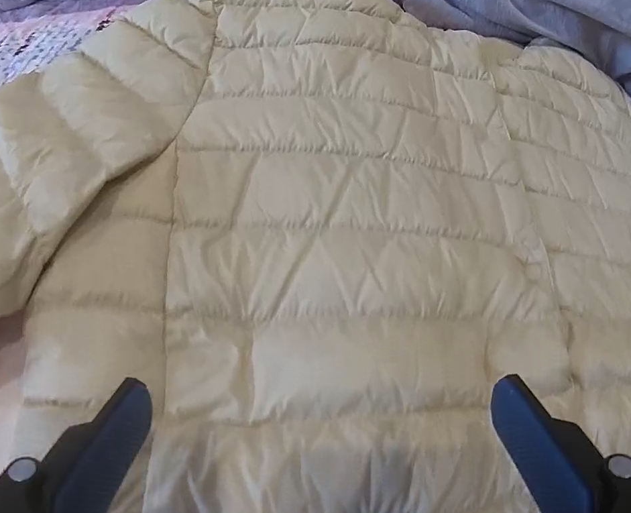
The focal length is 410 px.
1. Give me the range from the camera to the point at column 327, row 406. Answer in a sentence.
Measured from the camera, the point at column 327, row 406 is 15.3 centimeters away.
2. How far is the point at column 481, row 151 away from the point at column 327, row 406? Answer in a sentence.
In the real scene, the point at column 481, row 151 and the point at column 327, row 406 are separated by 18.1 centimeters, point to point.
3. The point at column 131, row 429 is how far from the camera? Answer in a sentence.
The estimated depth of the point at column 131, row 429 from the camera is 9.4 centimeters.
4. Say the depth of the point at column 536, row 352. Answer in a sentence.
Along the camera's viewing axis, the point at column 536, row 352 is 17.6 centimeters out.
